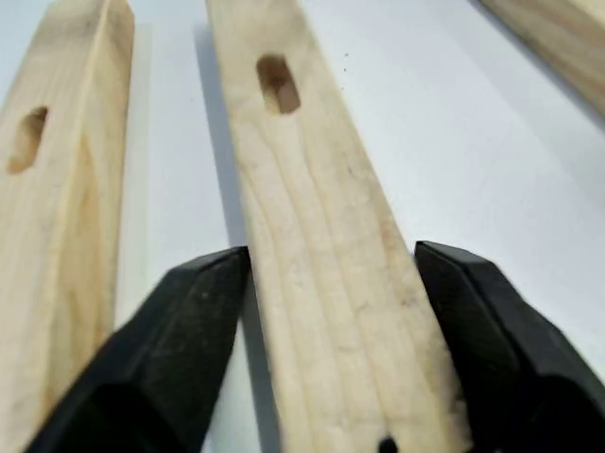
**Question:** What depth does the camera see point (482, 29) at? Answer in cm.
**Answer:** 15.7 cm

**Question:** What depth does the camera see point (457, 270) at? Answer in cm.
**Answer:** 6.8 cm

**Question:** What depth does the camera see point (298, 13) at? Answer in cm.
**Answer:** 11.6 cm

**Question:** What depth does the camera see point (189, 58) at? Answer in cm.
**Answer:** 15.4 cm

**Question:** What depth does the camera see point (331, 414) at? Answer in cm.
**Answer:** 6.2 cm

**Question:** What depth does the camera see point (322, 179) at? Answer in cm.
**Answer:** 8.7 cm

